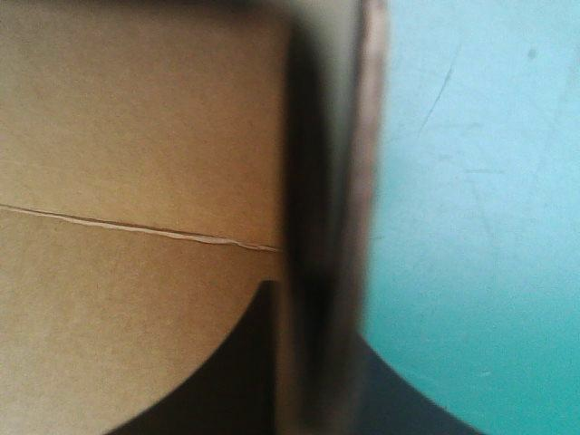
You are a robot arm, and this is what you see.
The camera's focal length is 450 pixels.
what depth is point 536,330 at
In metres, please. 0.229
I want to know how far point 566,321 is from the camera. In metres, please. 0.227
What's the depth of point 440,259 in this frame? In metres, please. 0.225
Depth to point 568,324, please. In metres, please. 0.227
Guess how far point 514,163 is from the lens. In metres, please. 0.213
